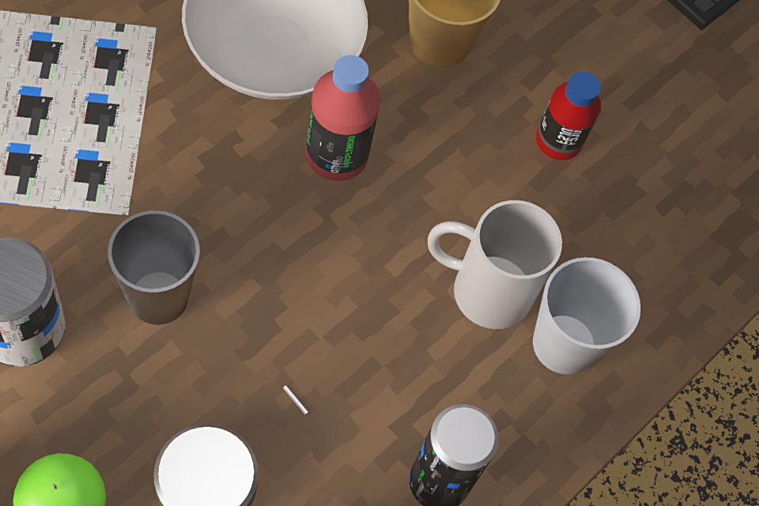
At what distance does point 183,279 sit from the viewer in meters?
1.056

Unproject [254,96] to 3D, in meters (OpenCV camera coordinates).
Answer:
(-0.117, -0.147, 1.204)

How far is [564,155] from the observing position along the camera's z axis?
1.253m

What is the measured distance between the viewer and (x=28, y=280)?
1.027 m

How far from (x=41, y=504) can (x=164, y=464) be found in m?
0.104

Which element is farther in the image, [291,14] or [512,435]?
[291,14]

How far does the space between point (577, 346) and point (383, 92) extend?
34.7 centimetres

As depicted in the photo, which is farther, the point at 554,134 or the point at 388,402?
the point at 554,134

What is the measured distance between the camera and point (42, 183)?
1187mm

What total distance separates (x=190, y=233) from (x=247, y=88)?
216mm

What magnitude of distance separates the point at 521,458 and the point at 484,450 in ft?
0.495

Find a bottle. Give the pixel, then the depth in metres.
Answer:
(342,120), 1.130 metres

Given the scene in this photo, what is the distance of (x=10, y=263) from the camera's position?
1.032 m

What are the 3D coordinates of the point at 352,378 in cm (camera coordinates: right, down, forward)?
(-2.4, 11.1, 114.0)

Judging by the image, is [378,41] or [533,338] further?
[378,41]

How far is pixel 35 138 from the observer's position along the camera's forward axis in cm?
120.6

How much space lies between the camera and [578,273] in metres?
1.123

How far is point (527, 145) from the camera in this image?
1.265 m
